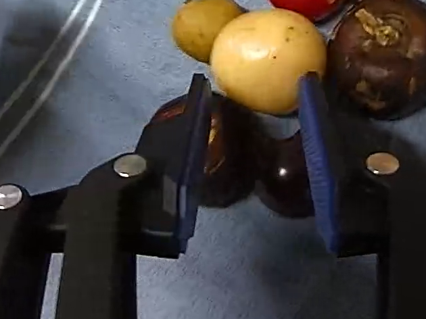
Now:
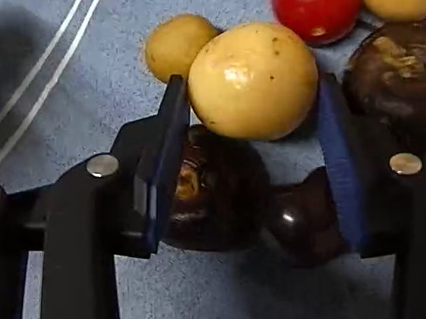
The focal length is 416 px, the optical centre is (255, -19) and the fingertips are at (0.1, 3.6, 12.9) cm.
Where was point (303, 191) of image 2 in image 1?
[293, 144]
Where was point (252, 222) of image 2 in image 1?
[247, 174]
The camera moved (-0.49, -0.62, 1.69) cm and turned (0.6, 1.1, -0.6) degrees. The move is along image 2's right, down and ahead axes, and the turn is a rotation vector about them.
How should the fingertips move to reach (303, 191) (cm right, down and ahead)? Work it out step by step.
In image 1: (293, 144)
Lens distortion: too large to triangulate
Depth by eye ≈ 10.5 cm
Right of the camera ≈ 1.3 cm
Down from the camera ≈ 5.9 cm
From the fingertips = (right, down, depth) − fingertips = (1.3, 5.9, 10.5) − (0.1, 3.6, 12.9) = (1.2, 2.3, -2.4) cm
Between the fingers? maybe
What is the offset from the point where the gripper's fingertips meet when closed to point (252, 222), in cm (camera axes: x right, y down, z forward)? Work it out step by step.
In image 1: (247, 174)
Lens distortion: too large to triangulate
Depth by eye ≈ 11.4 cm
Right of the camera ≈ -0.1 cm
Down from the camera ≈ 7.5 cm
From the fingertips = (right, down, depth) − fingertips = (-0.1, 7.5, 11.4) − (0.1, 3.6, 12.9) = (-0.2, 3.9, -1.5) cm
Between the fingers? no
